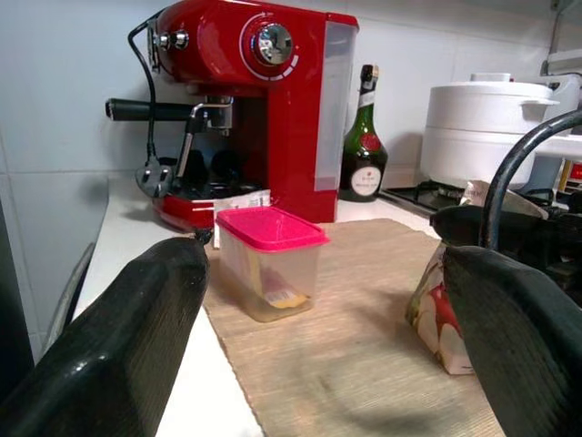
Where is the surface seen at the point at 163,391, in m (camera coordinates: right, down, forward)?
(-0.026, 0.034, 0.073)

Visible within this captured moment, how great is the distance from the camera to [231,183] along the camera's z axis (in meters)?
0.500

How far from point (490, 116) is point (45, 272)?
0.765 meters

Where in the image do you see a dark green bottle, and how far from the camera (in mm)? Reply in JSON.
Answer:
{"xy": [365, 136], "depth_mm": 656}

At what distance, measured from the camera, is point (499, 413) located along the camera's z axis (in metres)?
0.077

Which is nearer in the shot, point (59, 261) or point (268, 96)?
point (268, 96)

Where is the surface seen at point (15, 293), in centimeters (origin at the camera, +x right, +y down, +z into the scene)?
(-40.8, 10.6, 54.1)

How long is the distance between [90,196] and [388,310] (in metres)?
0.518

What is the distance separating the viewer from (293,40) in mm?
439

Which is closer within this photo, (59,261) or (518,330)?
(518,330)

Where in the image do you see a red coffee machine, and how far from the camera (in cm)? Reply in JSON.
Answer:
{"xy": [263, 100], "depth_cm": 47.1}

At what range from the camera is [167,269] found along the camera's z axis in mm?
74

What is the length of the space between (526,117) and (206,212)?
20.30 inches

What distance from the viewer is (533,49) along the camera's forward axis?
0.906 m

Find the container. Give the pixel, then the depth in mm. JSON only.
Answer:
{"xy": [270, 263], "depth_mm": 269}

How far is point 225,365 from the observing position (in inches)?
9.03

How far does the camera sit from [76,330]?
5.9 centimetres

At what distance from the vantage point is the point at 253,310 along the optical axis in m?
0.284

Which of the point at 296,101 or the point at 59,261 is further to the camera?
the point at 59,261

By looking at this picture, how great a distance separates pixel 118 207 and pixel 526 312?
579mm
